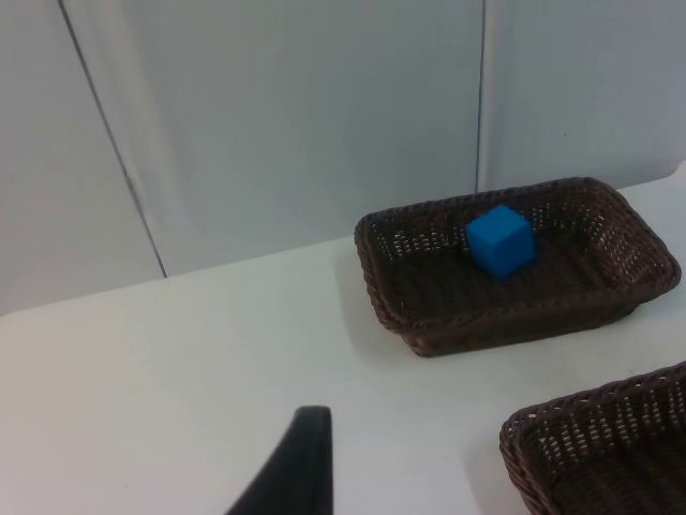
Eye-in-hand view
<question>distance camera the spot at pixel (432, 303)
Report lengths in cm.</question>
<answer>69.2</answer>
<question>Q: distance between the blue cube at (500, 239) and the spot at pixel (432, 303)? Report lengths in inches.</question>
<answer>3.8</answer>
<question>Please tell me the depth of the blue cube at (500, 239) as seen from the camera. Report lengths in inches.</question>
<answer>26.8</answer>
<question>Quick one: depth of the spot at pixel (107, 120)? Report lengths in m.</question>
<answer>0.654</answer>
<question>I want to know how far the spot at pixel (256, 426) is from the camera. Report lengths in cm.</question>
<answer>61.7</answer>
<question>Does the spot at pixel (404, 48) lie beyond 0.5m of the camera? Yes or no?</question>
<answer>yes</answer>
